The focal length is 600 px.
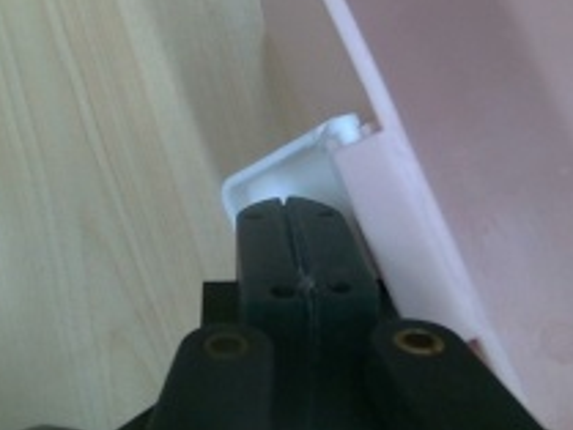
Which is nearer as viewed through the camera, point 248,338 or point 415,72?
point 248,338

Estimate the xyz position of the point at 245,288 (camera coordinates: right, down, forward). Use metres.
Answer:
(-0.006, 0.010, 0.083)

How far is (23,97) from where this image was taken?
221mm

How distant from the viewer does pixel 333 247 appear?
0.092m

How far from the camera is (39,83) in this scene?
0.221 m

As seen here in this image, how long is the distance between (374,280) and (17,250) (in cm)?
17.3

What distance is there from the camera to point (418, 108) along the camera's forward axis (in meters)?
0.214

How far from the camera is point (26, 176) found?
218 mm

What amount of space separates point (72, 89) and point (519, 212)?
0.550ft

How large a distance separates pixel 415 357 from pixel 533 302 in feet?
0.507

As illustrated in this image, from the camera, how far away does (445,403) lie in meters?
0.062

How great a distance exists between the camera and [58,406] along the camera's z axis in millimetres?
211

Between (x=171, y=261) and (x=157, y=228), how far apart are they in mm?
13

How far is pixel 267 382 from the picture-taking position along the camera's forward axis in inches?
2.58

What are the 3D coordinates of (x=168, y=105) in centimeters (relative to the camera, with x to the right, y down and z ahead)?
(-4.4, -4.1, 21.9)

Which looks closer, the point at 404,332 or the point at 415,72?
the point at 404,332

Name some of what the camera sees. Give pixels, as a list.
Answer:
- white latch (297, 168)
